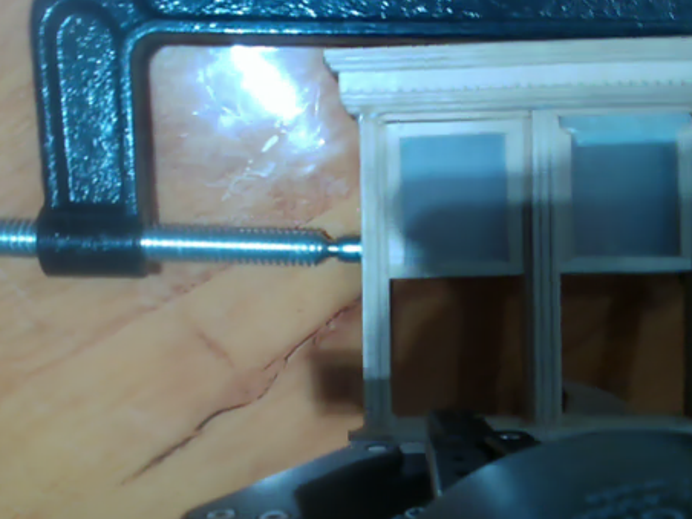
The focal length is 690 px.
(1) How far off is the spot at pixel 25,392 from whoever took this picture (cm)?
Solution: Depth: 29.3 cm.
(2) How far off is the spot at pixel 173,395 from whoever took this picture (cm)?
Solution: 29.6 cm, roughly.
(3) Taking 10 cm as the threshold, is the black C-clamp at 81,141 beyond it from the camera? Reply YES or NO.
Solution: YES
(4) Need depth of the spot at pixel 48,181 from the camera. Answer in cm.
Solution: I'd say 26.4 cm.
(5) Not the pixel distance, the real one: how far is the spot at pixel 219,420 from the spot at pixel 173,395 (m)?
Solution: Looks like 0.022 m.
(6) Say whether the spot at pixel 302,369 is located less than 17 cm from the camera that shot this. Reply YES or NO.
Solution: NO
